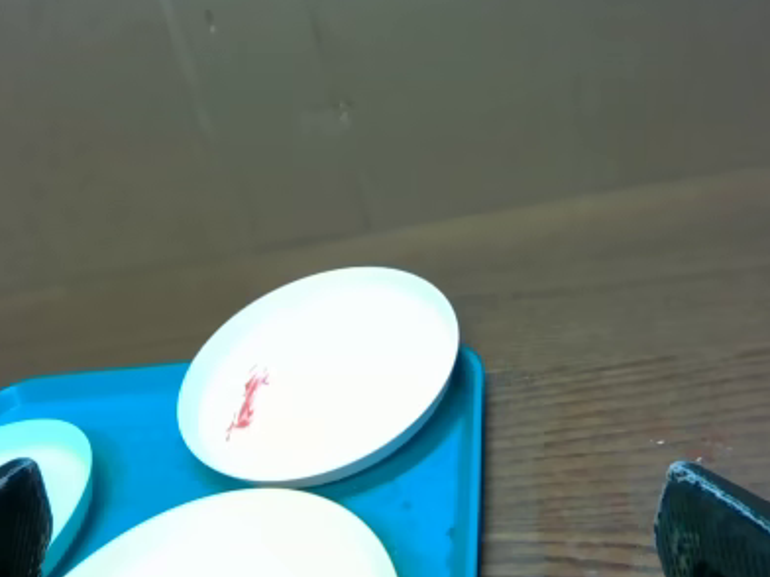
To center on the white plate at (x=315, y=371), the arm must translate left.
The camera is separated from the white plate by 17.0 inches.
